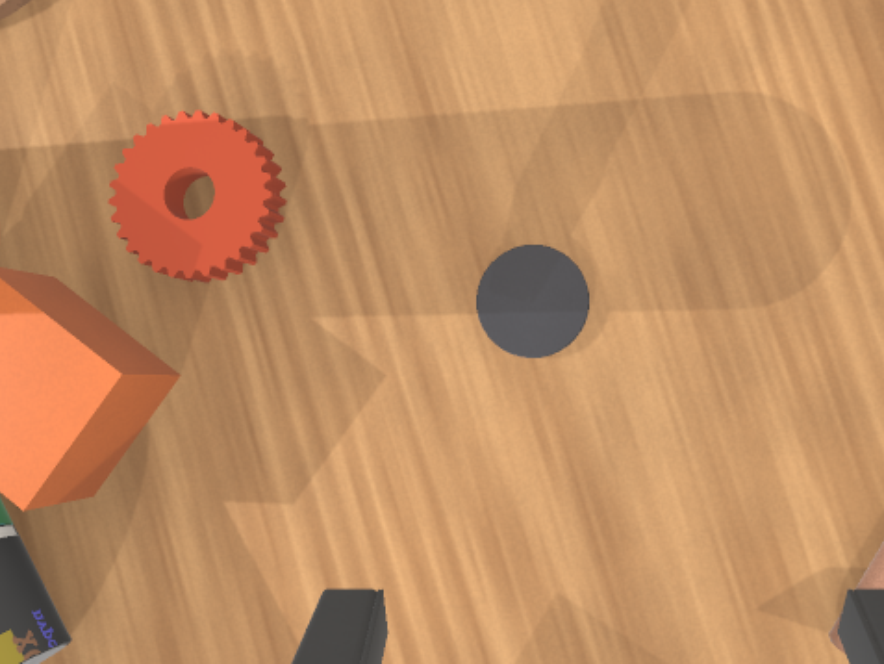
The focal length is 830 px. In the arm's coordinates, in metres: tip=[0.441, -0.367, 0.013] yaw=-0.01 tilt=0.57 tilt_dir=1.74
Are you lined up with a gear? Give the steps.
Gear: at (167, 182)
Going straight down, the gripper lands at: (619, 572)
Error right in the picture: about -0.096 m
Error up in the picture: about 0.082 m
Picture right, in the arm's axes = (cos(yaw), sin(yaw)) = (cos(-0.01), sin(-0.01)) = (1.000, -0.010)
Picture up, in the arm's axes = (-sin(yaw), cos(yaw)) = (0.010, 1.000)
Move = error right * picture right + error up * picture up = -0.096 * (1.000, -0.010) + 0.082 * (0.010, 1.000) = (-0.095, 0.083) m
Goal = tip + move = (0.441, -0.367) + (-0.095, 0.083) = (0.346, -0.284) m
Length of the move = sqrt((-0.095)^2 + 0.083^2) = 0.126 m
Lined up (within 0.02 m)? 0.126 >= 0.02, so no
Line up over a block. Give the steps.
Block: at (52, 388)
Going straight down, the gripper lands at: (619, 572)
Error right in the picture: about -0.109 m
Error up in the picture: about 0.038 m
Picture right, in the arm's axes = (cos(yaw), sin(yaw)) = (cos(-0.01), sin(-0.01)) = (1.000, -0.010)
Picture up, in the arm's axes = (-sin(yaw), cos(yaw)) = (0.010, 1.000)
Move = error right * picture right + error up * picture up = -0.109 * (1.000, -0.010) + 0.038 * (0.010, 1.000) = (-0.109, 0.039) m
Goal = tip + move = (0.441, -0.367) + (-0.109, 0.039) = (0.332, -0.328) m
Length of the move = sqrt((-0.109)^2 + 0.039^2) = 0.116 m
Lined up before moving (within 0.02 m)? 0.116 >= 0.02, so no
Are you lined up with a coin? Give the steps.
Coin: at (532, 301)
Going straight down, the gripper lands at: (619, 572)
Error right in the picture: about -0.018 m
Error up in the picture: about 0.056 m
Picture right, in the arm's axes = (cos(yaw), sin(yaw)) = (cos(-0.01), sin(-0.01)) = (1.000, -0.010)
Picture up, in the arm's axes = (-sin(yaw), cos(yaw)) = (0.010, 1.000)
Move = error right * picture right + error up * picture up = -0.018 * (1.000, -0.010) + 0.056 * (0.010, 1.000) = (-0.017, 0.056) m
Goal = tip + move = (0.441, -0.367) + (-0.017, 0.056) = (0.424, -0.311) m
Length of the move = sqrt((-0.017)^2 + 0.056^2) = 0.059 m
Lined up (within 0.02 m)? 0.059 >= 0.02, so no
